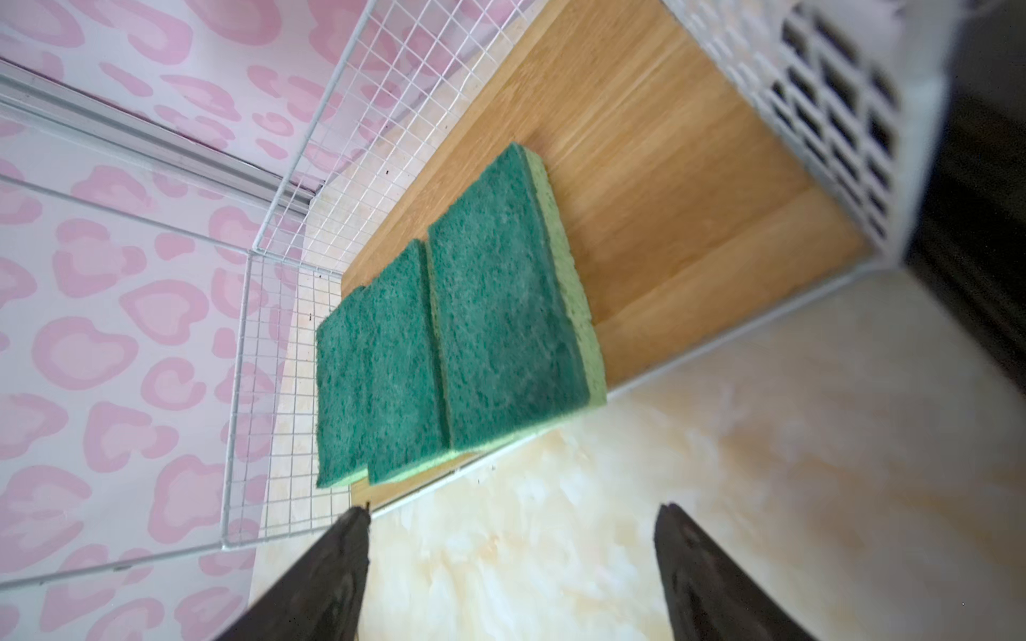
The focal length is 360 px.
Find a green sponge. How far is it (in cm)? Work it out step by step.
Position in the image: (521, 357)
Edges: (494, 160), (530, 431)
Apparent size = sqrt((530 - 494)**2 + (431 - 160)**2) = 273 px
True size ~ 11.5 cm
Distance from the camera = focal length * true size / apparent size = 360 * 11.5 / 273 = 15.2 cm
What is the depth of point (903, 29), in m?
0.042
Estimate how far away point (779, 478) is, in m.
0.108
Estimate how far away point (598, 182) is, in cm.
15.1
